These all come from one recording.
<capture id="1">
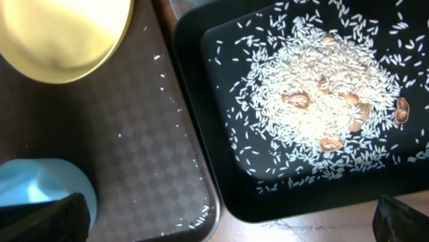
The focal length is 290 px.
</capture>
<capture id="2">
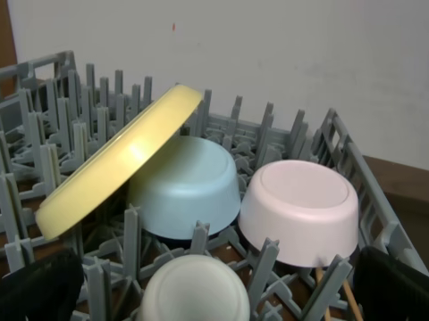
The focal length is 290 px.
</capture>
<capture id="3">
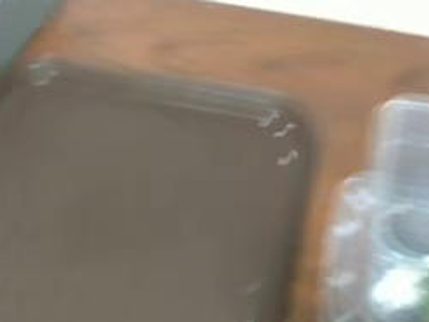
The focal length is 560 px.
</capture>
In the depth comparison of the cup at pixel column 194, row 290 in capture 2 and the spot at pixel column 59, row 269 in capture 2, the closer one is the spot at pixel column 59, row 269 in capture 2.
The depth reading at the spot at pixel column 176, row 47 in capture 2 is 22.5 in.
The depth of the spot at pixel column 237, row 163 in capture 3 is 18.4 in.
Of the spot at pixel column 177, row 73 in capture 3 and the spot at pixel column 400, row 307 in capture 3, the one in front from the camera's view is the spot at pixel column 400, row 307 in capture 3.
